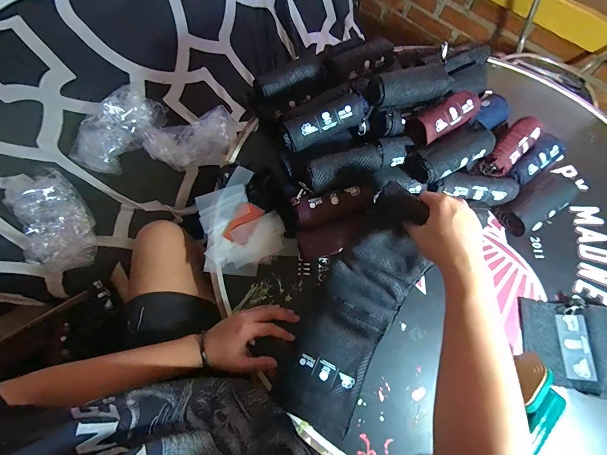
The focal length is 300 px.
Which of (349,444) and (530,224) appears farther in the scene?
(530,224)

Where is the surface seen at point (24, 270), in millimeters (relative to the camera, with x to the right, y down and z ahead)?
(-775, 119, 841)

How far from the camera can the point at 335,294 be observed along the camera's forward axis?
55.7cm

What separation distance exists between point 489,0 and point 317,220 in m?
1.20

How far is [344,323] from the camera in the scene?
1.774 feet

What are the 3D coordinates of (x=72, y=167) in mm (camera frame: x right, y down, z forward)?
(-733, -190, 963)

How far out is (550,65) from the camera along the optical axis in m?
0.92

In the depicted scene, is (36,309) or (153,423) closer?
(153,423)

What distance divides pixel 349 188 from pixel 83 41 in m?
1.15

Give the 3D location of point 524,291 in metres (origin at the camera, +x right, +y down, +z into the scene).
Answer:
(0.415, 0.120, 0.569)

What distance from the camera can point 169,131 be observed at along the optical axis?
99.8cm

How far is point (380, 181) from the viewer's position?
56.0 cm

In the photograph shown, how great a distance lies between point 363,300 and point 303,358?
0.482 ft

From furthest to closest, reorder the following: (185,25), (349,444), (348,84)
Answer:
(185,25), (348,84), (349,444)

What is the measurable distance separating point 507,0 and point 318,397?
1.36 m

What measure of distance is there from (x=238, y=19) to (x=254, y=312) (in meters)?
1.12

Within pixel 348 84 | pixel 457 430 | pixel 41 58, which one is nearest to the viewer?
pixel 457 430

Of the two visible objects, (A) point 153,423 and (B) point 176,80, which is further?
(B) point 176,80

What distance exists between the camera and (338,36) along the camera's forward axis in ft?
4.02

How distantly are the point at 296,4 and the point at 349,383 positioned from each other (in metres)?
1.33

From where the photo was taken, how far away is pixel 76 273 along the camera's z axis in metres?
0.91

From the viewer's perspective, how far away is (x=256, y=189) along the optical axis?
63.2 centimetres

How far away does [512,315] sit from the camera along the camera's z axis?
55.1 centimetres
